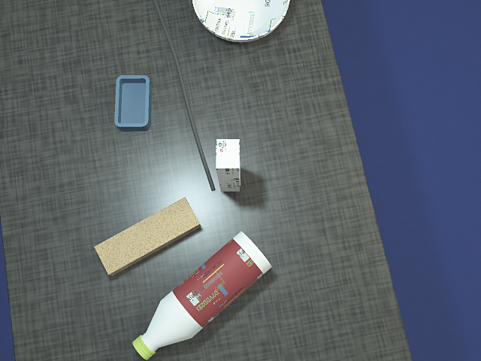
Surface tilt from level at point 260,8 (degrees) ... 0
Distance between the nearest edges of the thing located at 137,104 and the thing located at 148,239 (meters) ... 0.120
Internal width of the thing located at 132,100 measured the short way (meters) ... 0.038
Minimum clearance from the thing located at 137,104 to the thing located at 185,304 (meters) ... 0.206
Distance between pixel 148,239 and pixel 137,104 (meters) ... 0.205
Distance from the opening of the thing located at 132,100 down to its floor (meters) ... 0.018
